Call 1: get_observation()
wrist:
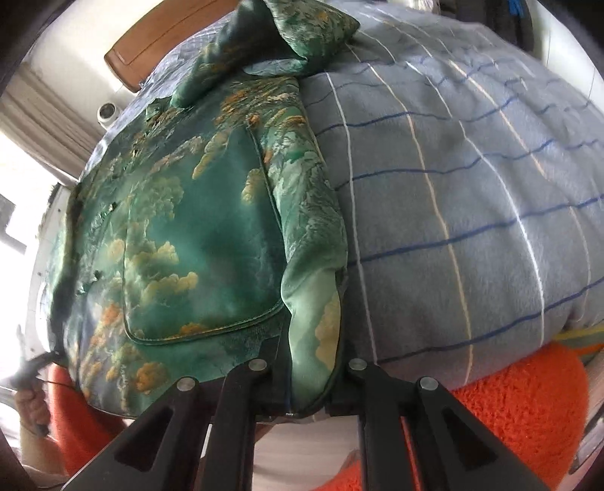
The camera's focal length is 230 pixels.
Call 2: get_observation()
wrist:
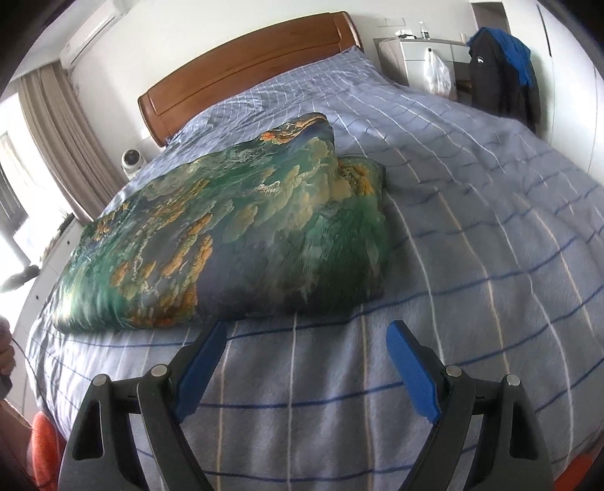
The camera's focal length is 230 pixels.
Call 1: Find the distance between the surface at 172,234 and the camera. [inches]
About 5.2 inches
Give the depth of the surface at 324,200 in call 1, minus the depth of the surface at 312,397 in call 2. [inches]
-1.0 inches
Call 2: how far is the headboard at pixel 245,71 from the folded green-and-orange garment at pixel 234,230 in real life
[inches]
About 70.1 inches
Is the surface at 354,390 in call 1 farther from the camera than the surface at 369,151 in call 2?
No
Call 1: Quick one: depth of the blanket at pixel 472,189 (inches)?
About 4.1 inches
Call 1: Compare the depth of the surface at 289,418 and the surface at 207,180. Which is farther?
The surface at 207,180
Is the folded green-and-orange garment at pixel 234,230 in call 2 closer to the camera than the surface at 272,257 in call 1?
No
